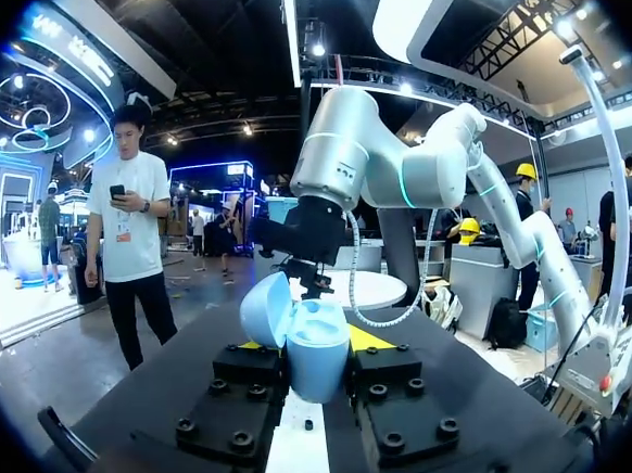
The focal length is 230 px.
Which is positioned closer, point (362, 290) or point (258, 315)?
point (258, 315)

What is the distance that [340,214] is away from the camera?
0.958ft

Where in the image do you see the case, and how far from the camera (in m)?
(318,348), 0.080 m

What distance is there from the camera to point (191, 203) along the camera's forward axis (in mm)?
6031

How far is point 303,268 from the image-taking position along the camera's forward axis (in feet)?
0.868

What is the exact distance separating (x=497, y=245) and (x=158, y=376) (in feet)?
7.483

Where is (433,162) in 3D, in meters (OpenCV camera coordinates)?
(0.155, -0.099, 0.263)

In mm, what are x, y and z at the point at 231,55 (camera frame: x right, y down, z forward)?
(-1450, -3131, 2832)

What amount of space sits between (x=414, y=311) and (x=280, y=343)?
67.4 cm

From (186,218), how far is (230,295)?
13.526 feet

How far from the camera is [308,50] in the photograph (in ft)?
8.037

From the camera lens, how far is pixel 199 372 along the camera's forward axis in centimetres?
31.5

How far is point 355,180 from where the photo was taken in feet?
0.932

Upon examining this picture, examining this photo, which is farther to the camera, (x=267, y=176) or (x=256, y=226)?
(x=267, y=176)

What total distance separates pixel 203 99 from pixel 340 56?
3.428 meters

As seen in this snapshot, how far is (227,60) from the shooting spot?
2925mm

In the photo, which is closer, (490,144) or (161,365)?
(161,365)

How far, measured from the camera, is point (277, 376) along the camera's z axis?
0.071 meters
